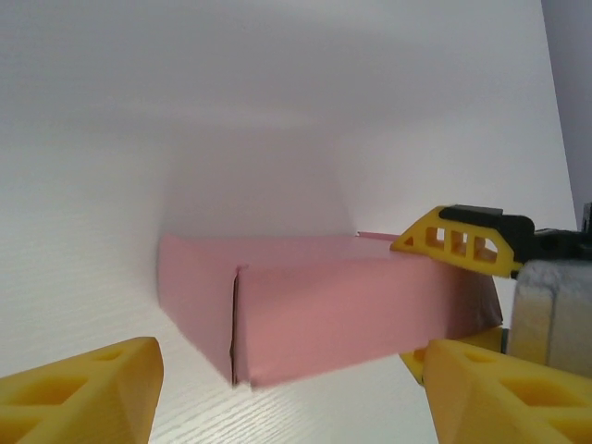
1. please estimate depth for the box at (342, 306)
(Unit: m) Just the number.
0.139
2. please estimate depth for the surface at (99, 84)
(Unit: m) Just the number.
0.202
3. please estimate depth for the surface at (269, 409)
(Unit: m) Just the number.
0.245
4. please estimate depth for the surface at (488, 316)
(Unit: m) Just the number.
0.197
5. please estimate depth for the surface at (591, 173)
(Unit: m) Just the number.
0.557
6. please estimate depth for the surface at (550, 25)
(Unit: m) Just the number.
0.576
